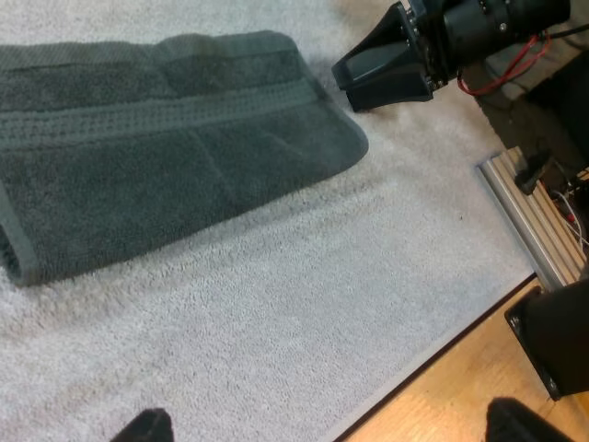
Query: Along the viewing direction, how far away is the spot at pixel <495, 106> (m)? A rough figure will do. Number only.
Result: 1.19
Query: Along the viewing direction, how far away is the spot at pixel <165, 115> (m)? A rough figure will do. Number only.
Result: 0.35
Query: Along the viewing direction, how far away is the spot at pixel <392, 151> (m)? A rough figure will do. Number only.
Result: 0.49
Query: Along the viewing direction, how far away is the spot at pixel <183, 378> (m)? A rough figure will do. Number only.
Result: 0.31
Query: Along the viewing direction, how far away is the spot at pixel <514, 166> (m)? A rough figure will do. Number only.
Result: 0.58
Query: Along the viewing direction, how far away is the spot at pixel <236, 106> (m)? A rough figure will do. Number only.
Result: 0.39
